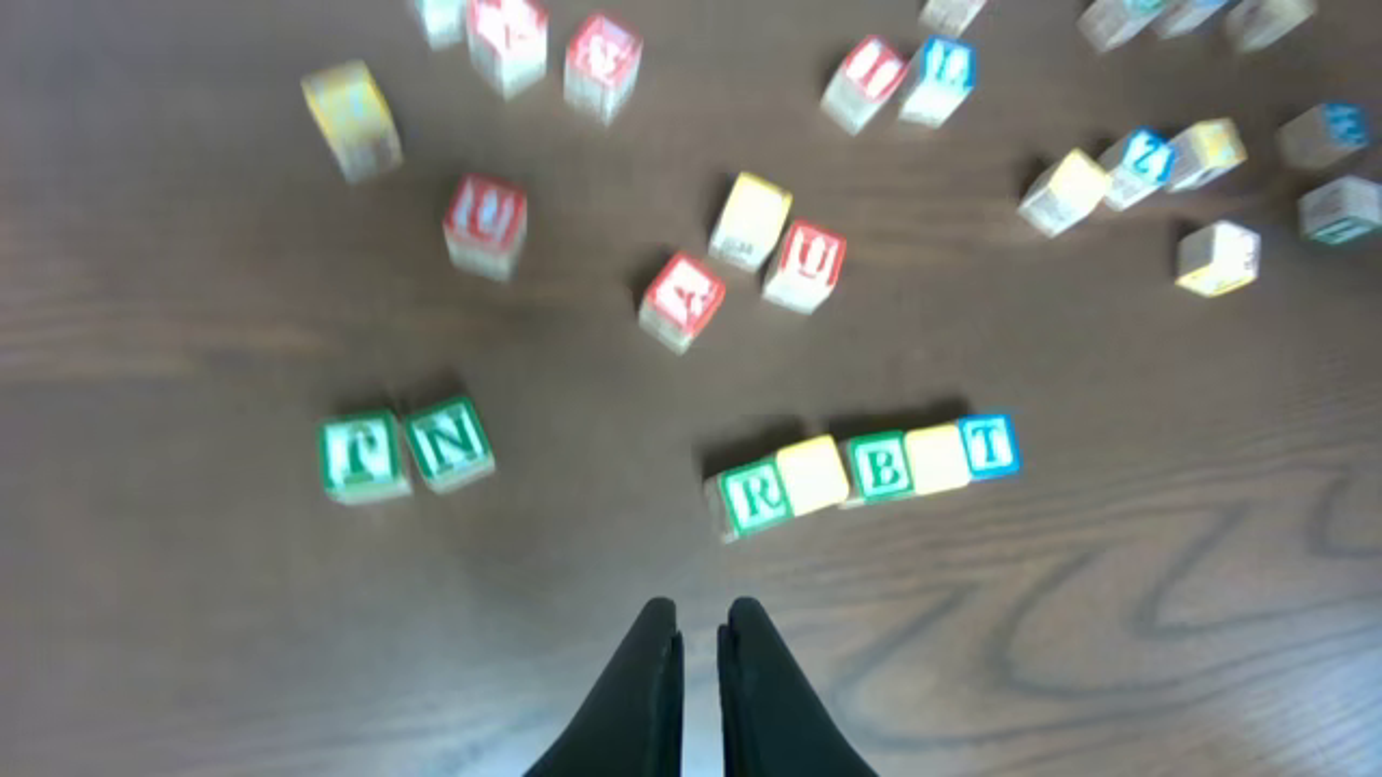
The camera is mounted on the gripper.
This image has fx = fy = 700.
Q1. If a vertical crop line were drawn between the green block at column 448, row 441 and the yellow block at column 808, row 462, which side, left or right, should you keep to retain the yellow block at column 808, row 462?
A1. right

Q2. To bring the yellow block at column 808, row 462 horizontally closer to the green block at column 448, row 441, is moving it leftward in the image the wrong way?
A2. no

